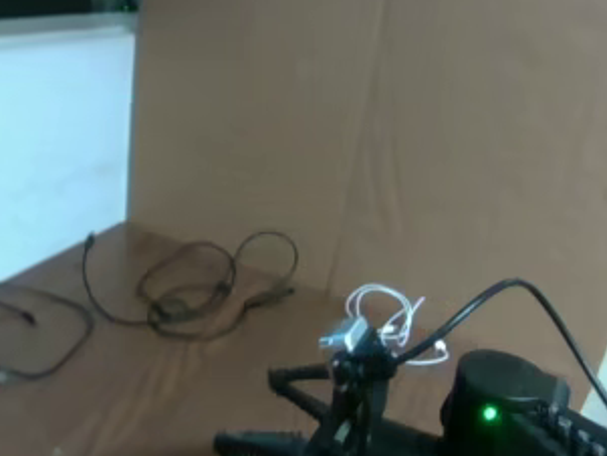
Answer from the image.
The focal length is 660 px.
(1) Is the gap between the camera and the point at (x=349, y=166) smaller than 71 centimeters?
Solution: nope
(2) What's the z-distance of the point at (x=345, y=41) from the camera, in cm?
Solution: ~96.3 centimeters
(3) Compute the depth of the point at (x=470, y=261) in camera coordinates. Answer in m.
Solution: ~1.006 meters
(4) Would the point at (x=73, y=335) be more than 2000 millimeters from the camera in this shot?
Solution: nope
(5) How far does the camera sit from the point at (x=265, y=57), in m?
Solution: ~1.011 meters
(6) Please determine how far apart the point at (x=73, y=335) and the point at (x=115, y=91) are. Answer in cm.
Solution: ~43.9 centimeters
